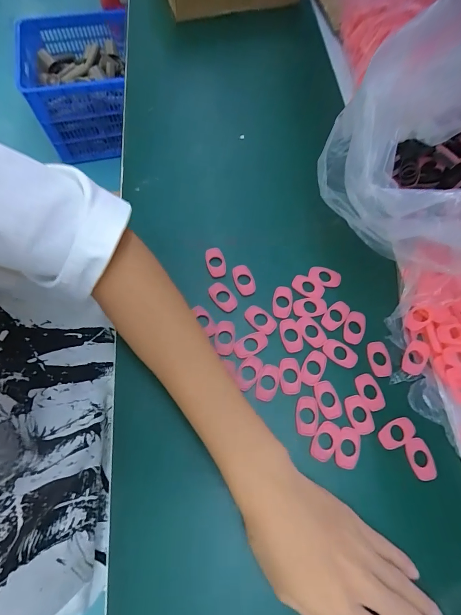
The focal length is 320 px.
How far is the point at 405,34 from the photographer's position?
0.215 meters

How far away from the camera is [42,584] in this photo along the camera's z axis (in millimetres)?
253

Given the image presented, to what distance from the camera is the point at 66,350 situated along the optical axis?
360mm

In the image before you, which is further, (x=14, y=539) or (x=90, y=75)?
(x=90, y=75)

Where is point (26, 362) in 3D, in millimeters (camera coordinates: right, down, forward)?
(-201, 54, 311)

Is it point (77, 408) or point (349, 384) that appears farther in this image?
point (77, 408)

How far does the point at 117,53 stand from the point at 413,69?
1.503m

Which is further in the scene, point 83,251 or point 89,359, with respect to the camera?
point 89,359

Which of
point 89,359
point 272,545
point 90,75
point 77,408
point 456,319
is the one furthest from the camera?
point 90,75

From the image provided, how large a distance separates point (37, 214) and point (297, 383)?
239mm

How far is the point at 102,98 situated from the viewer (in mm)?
1183

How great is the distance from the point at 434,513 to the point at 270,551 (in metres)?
0.141

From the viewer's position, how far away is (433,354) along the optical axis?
29.2cm

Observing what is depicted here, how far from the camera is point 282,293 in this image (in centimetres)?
31.7

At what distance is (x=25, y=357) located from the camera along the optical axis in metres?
0.310

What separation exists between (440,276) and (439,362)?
0.078m

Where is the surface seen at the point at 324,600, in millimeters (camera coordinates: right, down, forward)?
(59, 185, 199)

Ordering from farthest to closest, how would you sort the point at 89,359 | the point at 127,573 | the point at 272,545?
1. the point at 89,359
2. the point at 127,573
3. the point at 272,545

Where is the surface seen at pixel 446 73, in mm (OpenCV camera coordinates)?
(166, -180, 243)

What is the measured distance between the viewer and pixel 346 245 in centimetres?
38.8

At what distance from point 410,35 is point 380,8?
25.4 centimetres

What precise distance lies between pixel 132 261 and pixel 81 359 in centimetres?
19.1

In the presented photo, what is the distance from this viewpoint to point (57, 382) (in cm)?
33.9
